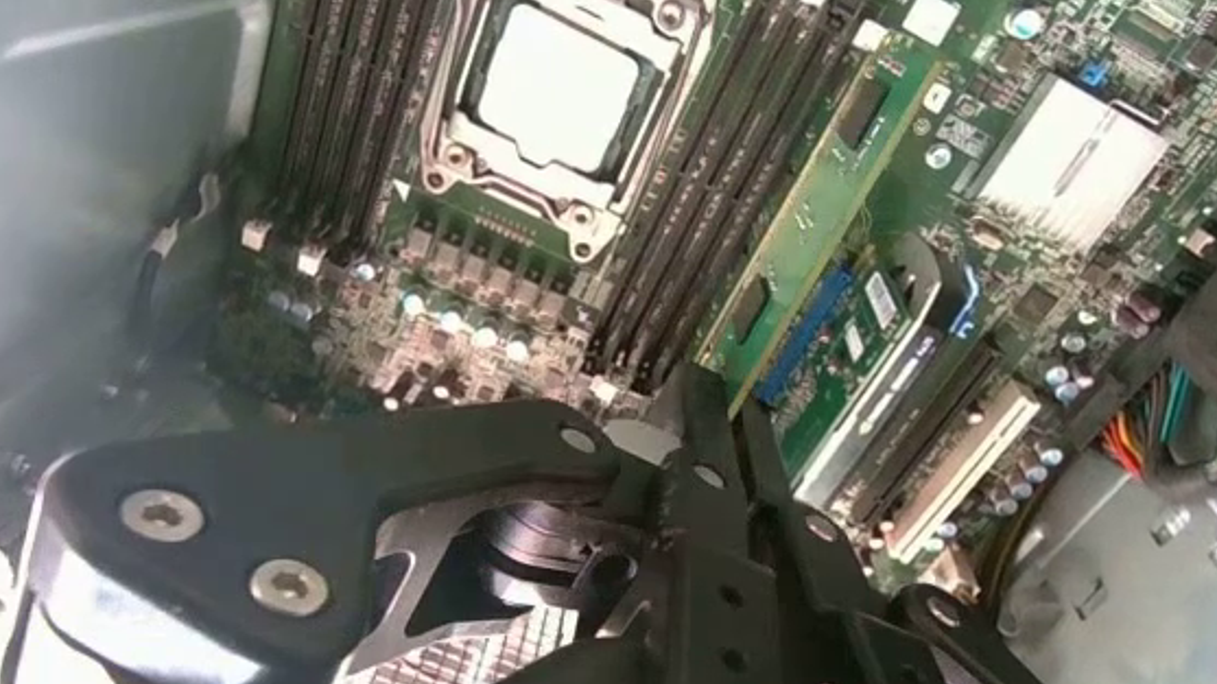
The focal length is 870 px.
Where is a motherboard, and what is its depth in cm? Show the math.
Location: (914, 189)
Edges: (232, 270), (1200, 270)
Apparent size = 1200 − 232 = 968 px
Physical size ≈ 34.8 cm
Depth = focal length × physical size / apparent size = 870 × 34.8 / 968 = 31.3 cm
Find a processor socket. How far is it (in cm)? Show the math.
Location: (571, 57)
Edges: (439, 56), (675, 122)
Apparent size = √((675 − 439)² + (122 − 56)²) = 245 px
Physical size ≈ 7.8 cm
Depth = focal length × physical size / apparent size = 870 × 7.8 / 245 = 27.7 cm
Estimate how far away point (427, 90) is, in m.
0.284
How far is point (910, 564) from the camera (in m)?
0.378
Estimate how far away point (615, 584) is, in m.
0.119
